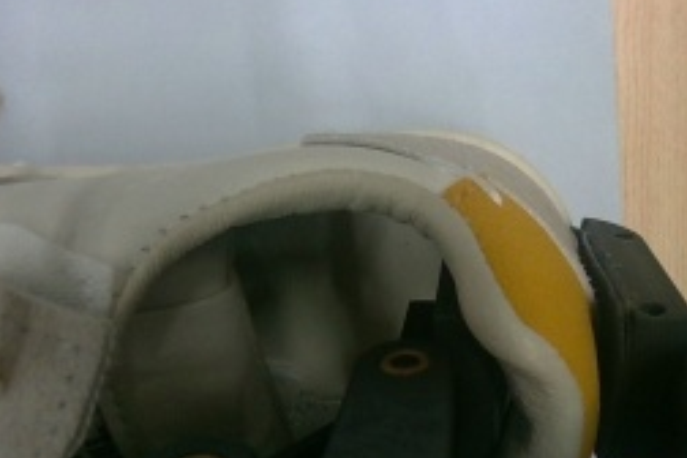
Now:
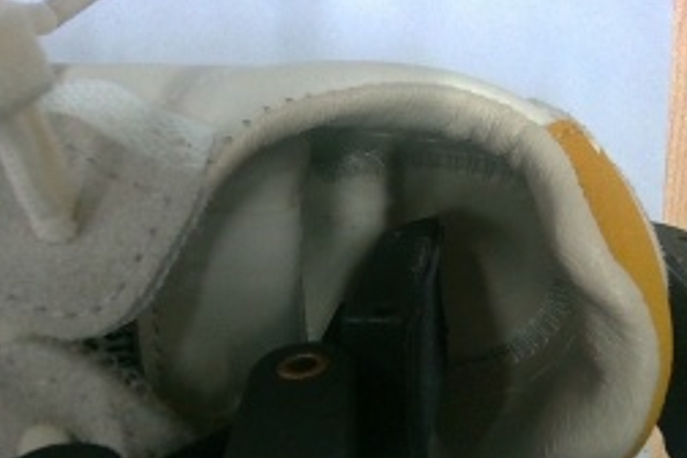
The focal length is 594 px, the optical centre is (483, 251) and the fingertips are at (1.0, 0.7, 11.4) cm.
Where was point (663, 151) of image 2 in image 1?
[618, 148]
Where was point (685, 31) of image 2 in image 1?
[629, 34]
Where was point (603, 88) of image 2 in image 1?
[552, 101]
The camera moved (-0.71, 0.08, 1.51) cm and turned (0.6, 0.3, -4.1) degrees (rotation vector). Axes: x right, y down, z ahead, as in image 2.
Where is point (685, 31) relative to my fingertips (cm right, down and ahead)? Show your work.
Same point in image 1: (629, 34)
Lens distortion: small
Corrected for the turn = (629, 34) rotated by (-0.6, -0.3, 4.1) degrees = (640, 52)
Shift in x = 640 - 685 = -45 px
Pixels from centre = 640 - 483 = 157 px
Depth = (focal length * move right - pixels from centre * move ahead) / shift = (594 * (-0.71) - 157 * 1.51) / (-45) = (-421.74 - 237.07) / (-45) = -658.81 / (-45) = 14.6 cm
Right of the camera = (x - centre x) * depth / focal length = (685 - 483) * 14.6 / 594 = 5.0 cm
Down from the camera = (y - centre y) * depth / focal length = (31 - 251) * 14.6 / 594 = -5.4 cm
From the fingertips = (right, down, depth) - fingertips = (5.0, -5.4, 14.6) - (1.0, 0.7, 11.4) = (4.0, -6.1, 3.2) cm
Between the fingers? no
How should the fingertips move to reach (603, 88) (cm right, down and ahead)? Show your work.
Same point in image 1: (552, 101)
Lens distortion: small
Corrected for the turn = (552, 101) rotated by (-0.6, -0.3, 4.1) degrees = (559, 113)
Shift in x = 559 - 603 = -44 px
Pixels from centre = 559 - 483 = 76 px
Depth = (focal length * move right - pixels from centre * move ahead) / shift = (594 * (-0.71) - 76 * 1.51) / (-44) = (-421.74 - 114.76) / (-44) = -536.5 / (-44) = 12.2 cm
Right of the camera = (x - centre x) * depth / focal length = (603 - 483) * 12.2 / 594 = 2.5 cm
Down from the camera = (y - centre y) * depth / focal length = (88 - 251) * 12.2 / 594 = -3.3 cm
From the fingertips = (right, down, depth) - fingertips = (2.5, -3.3, 12.2) - (1.0, 0.7, 11.4) = (1.5, -4.0, 0.8) cm
Between the fingers? no
